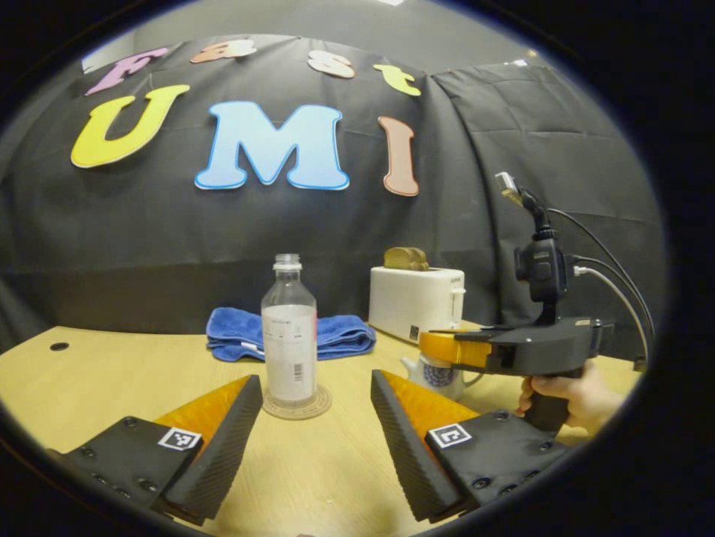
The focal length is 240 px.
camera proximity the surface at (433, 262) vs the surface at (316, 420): the surface at (316, 420)
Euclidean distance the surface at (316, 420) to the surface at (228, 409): 20.1 cm
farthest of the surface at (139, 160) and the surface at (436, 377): the surface at (139, 160)
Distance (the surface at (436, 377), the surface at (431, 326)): 23.7 cm
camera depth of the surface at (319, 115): 57.6 cm
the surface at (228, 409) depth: 8.3 cm
